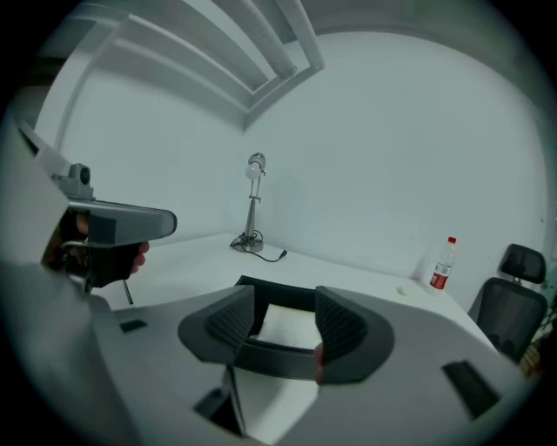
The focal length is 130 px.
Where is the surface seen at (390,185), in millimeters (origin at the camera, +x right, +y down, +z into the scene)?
(464, -153, 450)

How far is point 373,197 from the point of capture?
1.601 feet

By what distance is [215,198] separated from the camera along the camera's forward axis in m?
0.74

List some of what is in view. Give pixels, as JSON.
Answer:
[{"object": "container", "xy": [277, 292]}, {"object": "tissue", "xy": [290, 325]}]

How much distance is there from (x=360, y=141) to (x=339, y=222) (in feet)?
1.27

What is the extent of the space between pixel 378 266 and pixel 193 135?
1.09 meters

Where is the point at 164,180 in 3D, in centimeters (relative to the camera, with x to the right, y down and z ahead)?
(-52.6, -18.4, 46.5)

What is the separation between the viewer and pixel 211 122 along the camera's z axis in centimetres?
59.1

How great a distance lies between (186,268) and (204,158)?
0.57 m

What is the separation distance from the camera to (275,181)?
27.84 inches

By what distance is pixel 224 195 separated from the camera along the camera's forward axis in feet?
2.61

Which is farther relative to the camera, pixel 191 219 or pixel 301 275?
pixel 191 219

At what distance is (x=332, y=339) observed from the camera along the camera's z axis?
2.97 inches

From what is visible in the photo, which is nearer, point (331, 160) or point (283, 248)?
point (331, 160)

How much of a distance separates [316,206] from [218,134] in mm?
694

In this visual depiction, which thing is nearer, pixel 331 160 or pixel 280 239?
pixel 331 160

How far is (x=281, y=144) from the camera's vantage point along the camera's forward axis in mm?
674

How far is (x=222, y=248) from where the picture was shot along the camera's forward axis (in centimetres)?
57.9
